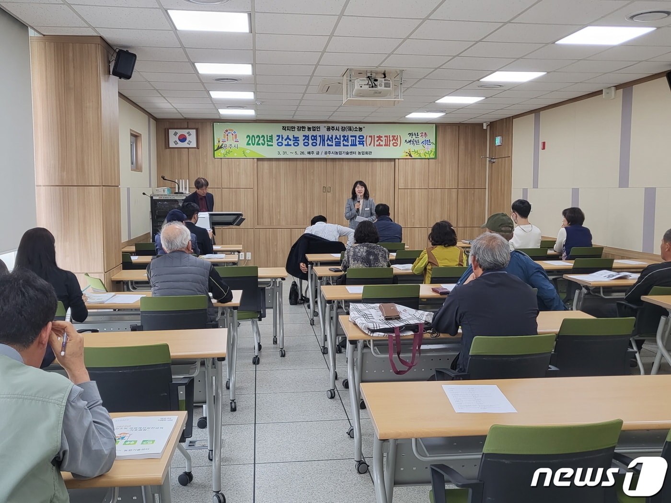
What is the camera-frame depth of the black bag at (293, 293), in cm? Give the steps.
Opposite edges: (294, 281), (294, 305)
True size parallel to the image plane: about 33.6 cm
Size in pixels = 305 - 281 = 24 px
Focal length: about 540 px
Distance from the camera = focal length * true size / size in pixels = 540 * 33.6 / 24 = 756.0 cm
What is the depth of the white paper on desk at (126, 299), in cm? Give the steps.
Opposite edges: (106, 301), (145, 295)
True size parallel to the image plane: about 29.3 cm
Size in pixels = sqrt((145 - 106)^2 + (301 - 295)^2) = 39 px
Distance from the camera = focal length * true size / size in pixels = 540 * 29.3 / 39 = 405.7 cm
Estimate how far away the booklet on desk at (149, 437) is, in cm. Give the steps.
Opposite edges: (112, 419), (178, 417)
True size parallel to the image plane: about 20.6 cm
Size in pixels = sqrt((178 - 112)^2 + (419 - 417)^2) = 66 px
Distance from the camera = focal length * true size / size in pixels = 540 * 20.6 / 66 = 168.5 cm
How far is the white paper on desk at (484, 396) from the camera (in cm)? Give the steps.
Opposite edges: (442, 385), (516, 411)
True size parallel to the image plane: about 29.7 cm
Size in pixels = sqrt((516 - 442)^2 + (411 - 385)^2) = 78 px
Distance from the camera = focal length * true size / size in pixels = 540 * 29.7 / 78 = 205.6 cm
